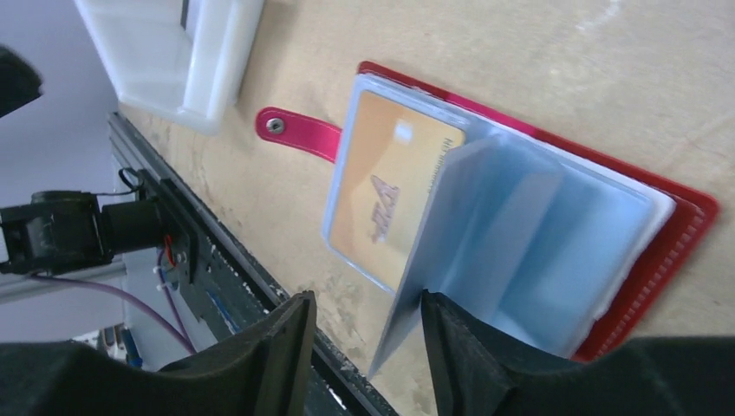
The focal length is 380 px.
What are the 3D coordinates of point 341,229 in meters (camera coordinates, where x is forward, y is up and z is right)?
(0.199, -0.009, -0.017)

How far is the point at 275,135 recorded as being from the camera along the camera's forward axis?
0.724 ft

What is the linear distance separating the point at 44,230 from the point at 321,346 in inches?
12.86

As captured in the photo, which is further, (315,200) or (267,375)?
(315,200)

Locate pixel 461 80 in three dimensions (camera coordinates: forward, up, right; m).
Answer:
(0.159, 0.056, 0.037)

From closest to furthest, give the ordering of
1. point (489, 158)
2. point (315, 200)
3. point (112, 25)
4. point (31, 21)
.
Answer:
point (489, 158)
point (315, 200)
point (112, 25)
point (31, 21)

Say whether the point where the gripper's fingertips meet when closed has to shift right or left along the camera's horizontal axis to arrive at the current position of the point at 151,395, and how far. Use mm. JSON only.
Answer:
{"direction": "left", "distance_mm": 24}

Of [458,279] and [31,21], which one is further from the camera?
[31,21]

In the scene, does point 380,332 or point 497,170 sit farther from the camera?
point 380,332

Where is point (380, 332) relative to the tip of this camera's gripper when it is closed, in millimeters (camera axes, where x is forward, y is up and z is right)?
(81, -37, 6)

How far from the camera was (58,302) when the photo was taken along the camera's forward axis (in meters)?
0.816

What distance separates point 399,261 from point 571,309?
0.076 metres

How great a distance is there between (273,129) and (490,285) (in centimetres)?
14.6

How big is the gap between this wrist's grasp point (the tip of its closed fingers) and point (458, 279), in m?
0.045

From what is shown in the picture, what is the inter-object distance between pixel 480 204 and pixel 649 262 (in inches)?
2.35

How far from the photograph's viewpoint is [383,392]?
0.235m

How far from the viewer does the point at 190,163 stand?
1.357 ft

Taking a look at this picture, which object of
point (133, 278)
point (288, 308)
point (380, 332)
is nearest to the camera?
point (288, 308)

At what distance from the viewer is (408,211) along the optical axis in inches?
6.66

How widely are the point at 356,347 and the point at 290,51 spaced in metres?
0.198

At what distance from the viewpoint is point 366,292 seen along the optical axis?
0.230 metres

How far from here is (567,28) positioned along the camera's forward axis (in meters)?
0.127

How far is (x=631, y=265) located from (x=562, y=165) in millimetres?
39

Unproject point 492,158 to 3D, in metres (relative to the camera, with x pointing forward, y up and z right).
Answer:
(0.145, 0.021, 0.046)

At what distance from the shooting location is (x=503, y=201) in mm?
146

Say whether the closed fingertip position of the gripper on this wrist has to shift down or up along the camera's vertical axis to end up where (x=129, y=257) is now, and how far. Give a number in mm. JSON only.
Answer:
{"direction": "down", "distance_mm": 53}

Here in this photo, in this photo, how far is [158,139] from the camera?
0.488 meters
